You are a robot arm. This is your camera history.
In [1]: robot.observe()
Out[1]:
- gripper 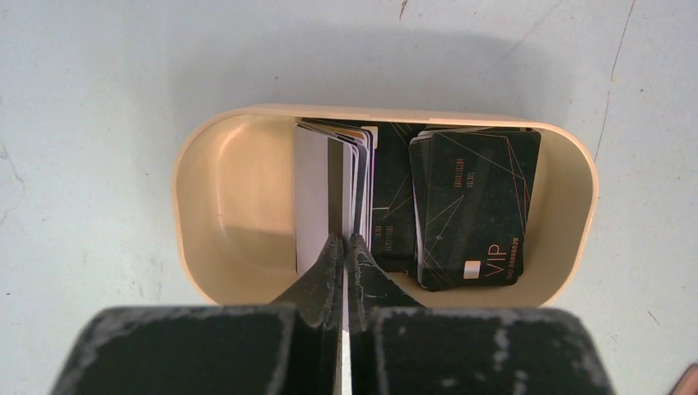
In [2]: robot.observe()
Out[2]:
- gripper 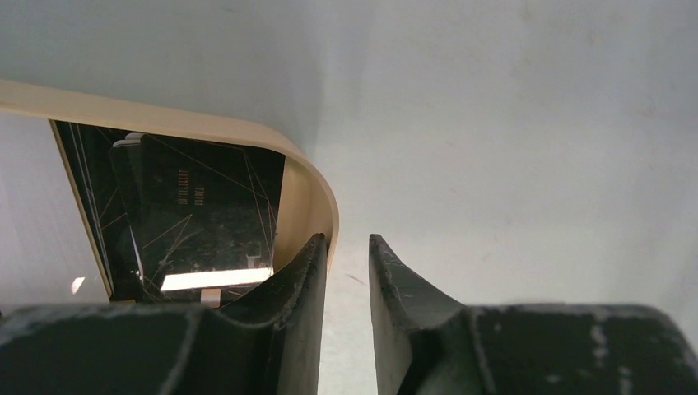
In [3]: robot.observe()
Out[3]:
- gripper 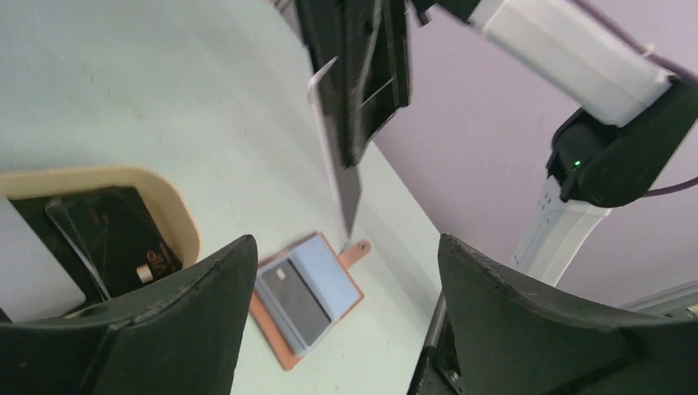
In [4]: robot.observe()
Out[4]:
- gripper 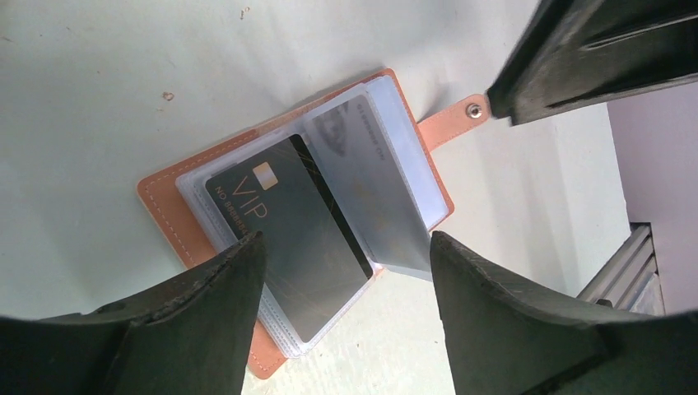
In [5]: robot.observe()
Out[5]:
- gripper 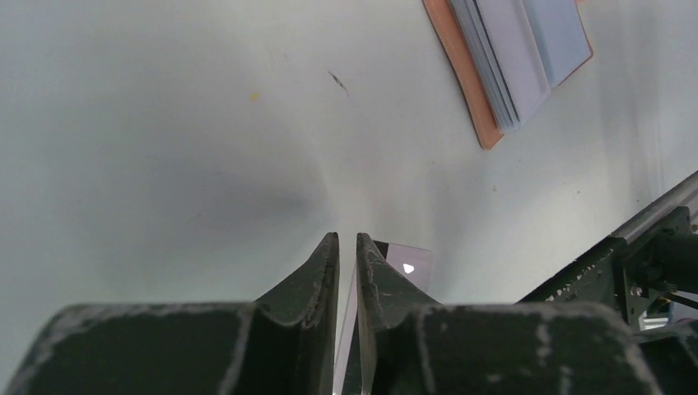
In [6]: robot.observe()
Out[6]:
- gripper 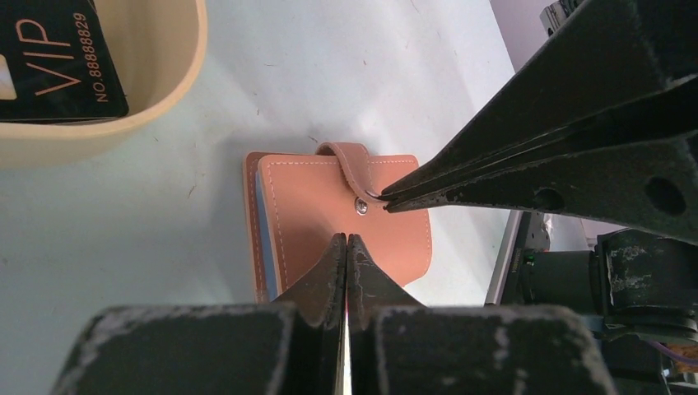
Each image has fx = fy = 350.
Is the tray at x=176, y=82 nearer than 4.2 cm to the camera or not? no
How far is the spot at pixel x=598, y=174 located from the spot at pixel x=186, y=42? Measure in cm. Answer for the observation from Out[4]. ~46.5 cm
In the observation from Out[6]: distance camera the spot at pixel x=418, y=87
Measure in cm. ~27.3 cm
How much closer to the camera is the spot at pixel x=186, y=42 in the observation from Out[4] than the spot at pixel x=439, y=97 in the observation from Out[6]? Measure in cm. 14.2 cm
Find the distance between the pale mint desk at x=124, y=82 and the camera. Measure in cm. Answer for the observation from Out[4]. ~14.0 cm
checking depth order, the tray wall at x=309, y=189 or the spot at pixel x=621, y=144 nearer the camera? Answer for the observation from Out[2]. the tray wall at x=309, y=189
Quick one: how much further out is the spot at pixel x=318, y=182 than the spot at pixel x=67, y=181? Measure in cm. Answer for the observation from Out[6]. ~4.6 cm
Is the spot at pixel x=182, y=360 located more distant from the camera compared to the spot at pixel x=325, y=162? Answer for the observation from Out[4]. no
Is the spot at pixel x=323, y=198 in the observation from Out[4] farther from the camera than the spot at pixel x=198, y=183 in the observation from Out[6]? yes
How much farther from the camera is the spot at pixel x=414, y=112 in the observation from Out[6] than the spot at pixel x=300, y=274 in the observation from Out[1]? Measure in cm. 6.4 cm
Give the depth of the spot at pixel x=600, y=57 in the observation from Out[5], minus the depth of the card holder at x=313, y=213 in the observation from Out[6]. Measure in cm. 17.6 cm
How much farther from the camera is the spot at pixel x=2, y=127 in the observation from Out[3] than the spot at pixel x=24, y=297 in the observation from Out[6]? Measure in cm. 16.9 cm
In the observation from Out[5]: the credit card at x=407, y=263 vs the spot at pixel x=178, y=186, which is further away the credit card at x=407, y=263
